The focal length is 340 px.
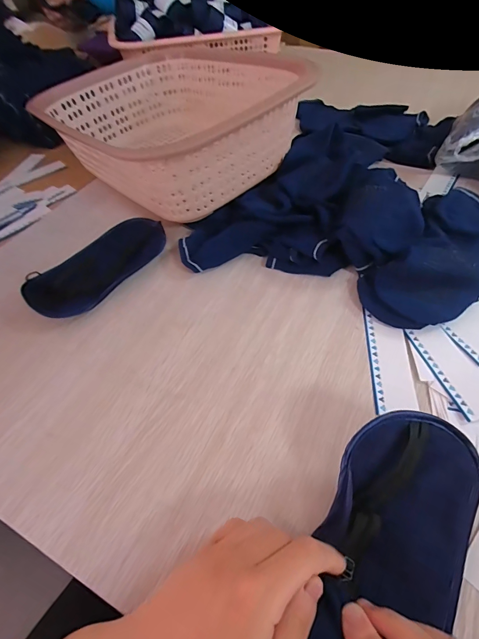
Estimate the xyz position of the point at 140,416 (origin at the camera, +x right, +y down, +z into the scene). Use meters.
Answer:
(-0.088, 0.086, 0.298)

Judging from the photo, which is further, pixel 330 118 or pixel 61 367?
pixel 330 118

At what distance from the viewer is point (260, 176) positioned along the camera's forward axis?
44.0 cm

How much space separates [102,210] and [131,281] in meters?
0.23

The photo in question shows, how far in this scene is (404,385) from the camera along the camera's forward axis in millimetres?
295

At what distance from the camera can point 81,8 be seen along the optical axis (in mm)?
1151

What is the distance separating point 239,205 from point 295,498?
32.4 cm

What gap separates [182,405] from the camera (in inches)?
11.90

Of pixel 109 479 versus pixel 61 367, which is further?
pixel 61 367

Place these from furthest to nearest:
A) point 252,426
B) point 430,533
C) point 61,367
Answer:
point 61,367, point 252,426, point 430,533

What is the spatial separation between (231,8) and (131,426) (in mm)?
953

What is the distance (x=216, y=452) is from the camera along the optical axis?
0.27 m

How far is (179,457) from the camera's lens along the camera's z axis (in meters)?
0.27

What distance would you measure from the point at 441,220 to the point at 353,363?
0.20 metres

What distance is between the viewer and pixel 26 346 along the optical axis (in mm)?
370

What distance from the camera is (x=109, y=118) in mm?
615

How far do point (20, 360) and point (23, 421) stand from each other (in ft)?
0.24

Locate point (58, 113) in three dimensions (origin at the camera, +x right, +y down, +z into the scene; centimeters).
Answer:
(-29.3, -33.3, 54.5)

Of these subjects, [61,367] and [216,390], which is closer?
[216,390]

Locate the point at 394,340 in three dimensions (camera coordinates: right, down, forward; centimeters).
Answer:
(14.9, 2.0, 32.2)

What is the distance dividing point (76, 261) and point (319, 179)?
12.64 inches

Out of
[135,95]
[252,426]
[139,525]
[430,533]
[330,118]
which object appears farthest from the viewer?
[330,118]

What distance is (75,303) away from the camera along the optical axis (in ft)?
1.28
